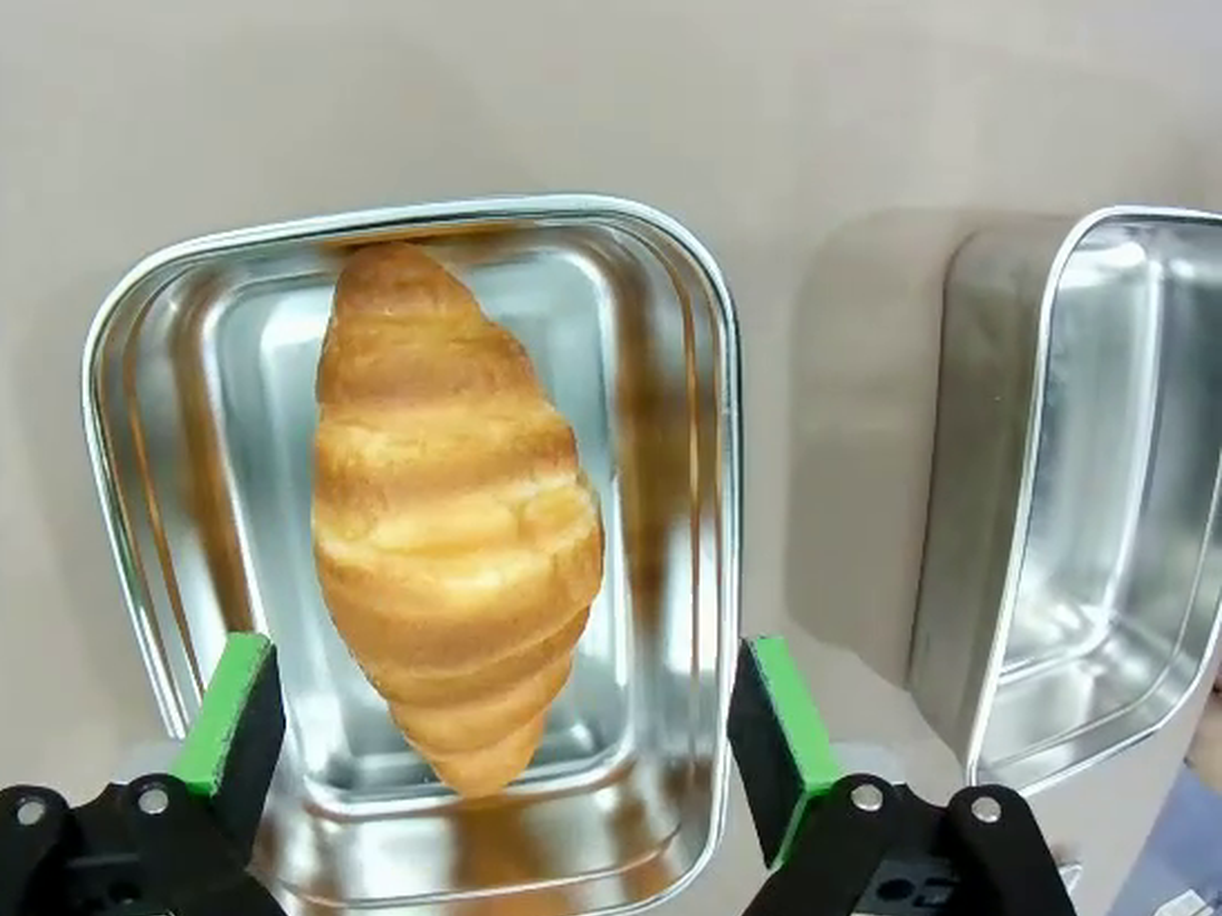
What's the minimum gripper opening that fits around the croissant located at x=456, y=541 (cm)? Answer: 6 centimetres.
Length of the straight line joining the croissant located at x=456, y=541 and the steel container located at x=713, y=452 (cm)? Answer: 6 centimetres.
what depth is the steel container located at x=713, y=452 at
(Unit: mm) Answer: 167 millimetres.
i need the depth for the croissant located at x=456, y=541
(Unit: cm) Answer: 17 centimetres.
